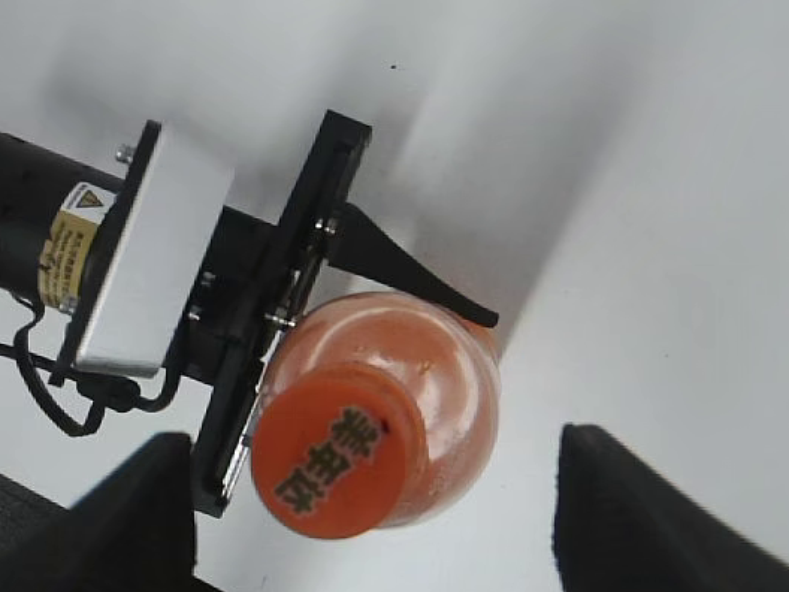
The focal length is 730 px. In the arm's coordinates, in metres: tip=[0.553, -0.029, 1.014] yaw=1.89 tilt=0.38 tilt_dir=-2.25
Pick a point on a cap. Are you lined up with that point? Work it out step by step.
Cap: pixel (338, 465)
Where the gripper would land: (381, 479)
Gap right in the image ≈ -0.008 m
Gap up in the image ≈ 0.002 m
Image right, in the arm's axes = (cos(yaw), sin(yaw)) = (cos(1.89), sin(1.89)) = (-0.314, 0.949)
Image up, in the arm's axes = (-sin(yaw), cos(yaw)) = (-0.949, -0.314)
Move = gap right × image right + gap up × image up = -0.008 × (-0.314, 0.949) + 0.002 × (-0.949, -0.314) = (0.001, -0.008) m
Target = tip + move = (0.553, -0.029) + (0.001, -0.008) = (0.554, -0.037) m
Distance to move = √(0.001² + (-0.008)²) = 0.008 m
Lined up (within 0.02 m)? 0.008 < 0.02, so yes
